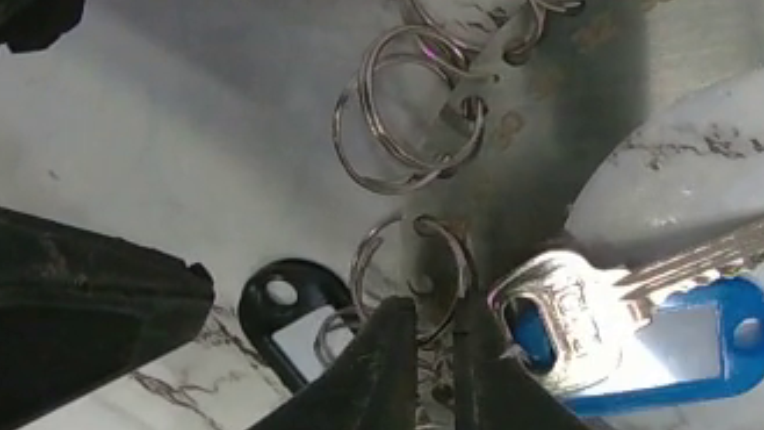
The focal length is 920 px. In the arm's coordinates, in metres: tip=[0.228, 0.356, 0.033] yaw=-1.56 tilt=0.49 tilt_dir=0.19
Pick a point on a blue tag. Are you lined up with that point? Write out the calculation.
Blue tag: pixel (709, 345)
Spot straight below the gripper: (443, 280)
Gap right in the image ≈ 0.048 m
Gap up in the image ≈ -0.012 m
Image right, in the arm's axes = (cos(yaw), sin(yaw)) = (cos(-1.56), sin(-1.56)) = (0.011, -1.000)
Image up, in the arm's axes = (-sin(yaw), cos(yaw)) = (1.000, 0.011)
Move = gap right × image right + gap up × image up = 0.048 × (0.011, -1.000) + (-0.012) × (1.000, 0.011) = (-0.011, -0.048) m
Target = tip + move = (0.228, 0.356) + (-0.011, -0.048) = (0.217, 0.308) m
Distance to move = √((-0.011)² + (-0.048)²) = 0.049 m
Lined up (within 0.02 m)? 0.049 ≥ 0.02, so no
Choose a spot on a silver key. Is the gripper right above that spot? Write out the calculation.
Silver key: pixel (590, 307)
Spot straight below the gripper: (443, 280)
Gap right in the image ≈ 0.026 m
Gap up in the image ≈ -0.002 m
Image right, in the arm's axes = (cos(yaw), sin(yaw)) = (cos(-1.56), sin(-1.56)) = (0.011, -1.000)
Image up, in the arm's axes = (-sin(yaw), cos(yaw)) = (1.000, 0.011)
Move = gap right × image right + gap up × image up = 0.026 × (0.011, -1.000) + (-0.002) × (1.000, 0.011) = (-0.002, -0.026) m
Target = tip + move = (0.228, 0.356) + (-0.002, -0.026) = (0.226, 0.330) m
Distance to move = √((-0.002)² + (-0.026)²) = 0.026 m
Lined up (within 0.02 m)? 0.026 ≥ 0.02, so no
